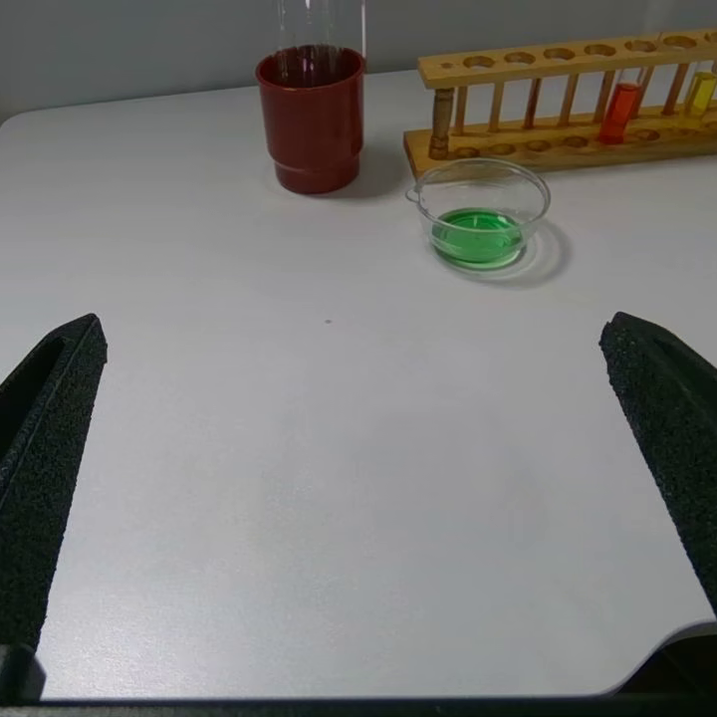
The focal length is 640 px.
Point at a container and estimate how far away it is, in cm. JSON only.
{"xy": [483, 200], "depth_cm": 48.4}
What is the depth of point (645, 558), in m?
0.29
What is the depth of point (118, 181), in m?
0.55
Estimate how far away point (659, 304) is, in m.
0.40
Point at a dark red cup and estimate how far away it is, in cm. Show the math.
Position in the image: (310, 113)
Edge pixels: (265, 125), (362, 119)
Apparent span = sqrt((362 - 265)^2 + (125 - 119)^2) = 97 px
True span ≈ 7.3 cm
Depth = focal length * true span / apparent span = 640 * 7.3 / 97 = 48.2 cm
